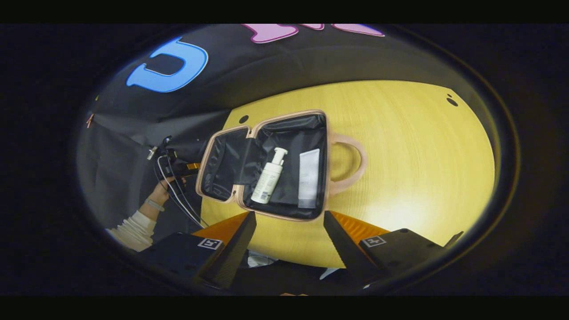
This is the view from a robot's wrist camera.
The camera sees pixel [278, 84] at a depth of 16.0 inches.
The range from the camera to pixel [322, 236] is 11.1 inches.
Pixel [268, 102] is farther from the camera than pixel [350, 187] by 7.8 inches.
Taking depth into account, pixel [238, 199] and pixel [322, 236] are 9.4 inches apart.
